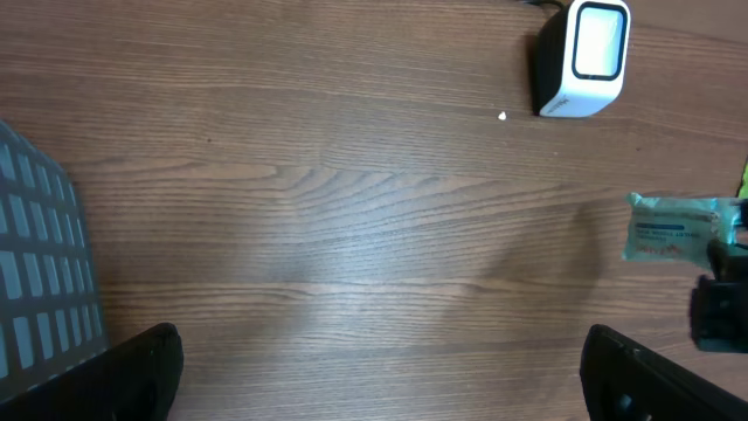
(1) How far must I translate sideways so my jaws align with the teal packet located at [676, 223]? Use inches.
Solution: right: 11.7 in
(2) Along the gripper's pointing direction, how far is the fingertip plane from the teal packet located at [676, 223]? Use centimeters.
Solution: 25.9 cm
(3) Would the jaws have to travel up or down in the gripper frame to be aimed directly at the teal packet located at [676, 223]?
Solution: down
